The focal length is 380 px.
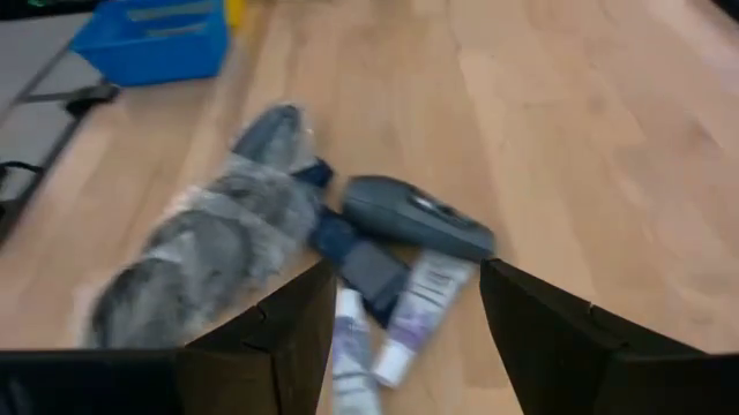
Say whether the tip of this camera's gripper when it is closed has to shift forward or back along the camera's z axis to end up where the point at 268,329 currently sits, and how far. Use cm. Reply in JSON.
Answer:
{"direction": "back", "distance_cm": 4.5}

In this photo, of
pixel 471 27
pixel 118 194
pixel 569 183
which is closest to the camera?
pixel 569 183

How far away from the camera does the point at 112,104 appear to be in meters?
0.424

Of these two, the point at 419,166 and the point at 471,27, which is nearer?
the point at 419,166

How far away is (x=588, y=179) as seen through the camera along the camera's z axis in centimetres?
29.7

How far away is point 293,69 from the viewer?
1.416 ft

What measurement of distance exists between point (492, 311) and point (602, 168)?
0.265 m

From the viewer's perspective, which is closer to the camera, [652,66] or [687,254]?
[687,254]

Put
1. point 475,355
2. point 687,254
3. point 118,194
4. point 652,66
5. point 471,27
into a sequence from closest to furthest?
point 475,355
point 687,254
point 118,194
point 652,66
point 471,27

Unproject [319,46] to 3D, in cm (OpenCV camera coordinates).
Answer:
(-6.4, -20.0, 45.6)

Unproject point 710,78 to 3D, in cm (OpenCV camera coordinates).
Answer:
(32.3, -12.5, 35.3)

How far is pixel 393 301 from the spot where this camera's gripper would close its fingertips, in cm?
14.4

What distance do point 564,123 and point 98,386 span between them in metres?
0.374

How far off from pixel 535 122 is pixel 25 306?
1.447 ft

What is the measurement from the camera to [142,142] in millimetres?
379

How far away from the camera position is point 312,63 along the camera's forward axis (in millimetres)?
435

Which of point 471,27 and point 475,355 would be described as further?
point 471,27

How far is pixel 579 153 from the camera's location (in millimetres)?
314

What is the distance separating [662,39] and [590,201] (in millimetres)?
254

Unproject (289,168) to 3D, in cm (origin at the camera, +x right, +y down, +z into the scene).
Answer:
(-6.4, -3.2, 29.2)

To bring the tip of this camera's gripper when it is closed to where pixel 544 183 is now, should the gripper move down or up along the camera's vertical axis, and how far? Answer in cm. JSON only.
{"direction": "up", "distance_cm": 4.0}

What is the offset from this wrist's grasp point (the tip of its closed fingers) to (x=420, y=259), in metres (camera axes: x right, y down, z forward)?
(0.023, 0.016, 0.149)

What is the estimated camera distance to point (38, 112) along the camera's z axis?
0.436 metres

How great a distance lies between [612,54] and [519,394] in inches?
16.94

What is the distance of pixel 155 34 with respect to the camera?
485mm

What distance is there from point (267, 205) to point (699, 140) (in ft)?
1.165

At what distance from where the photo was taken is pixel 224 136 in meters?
0.372
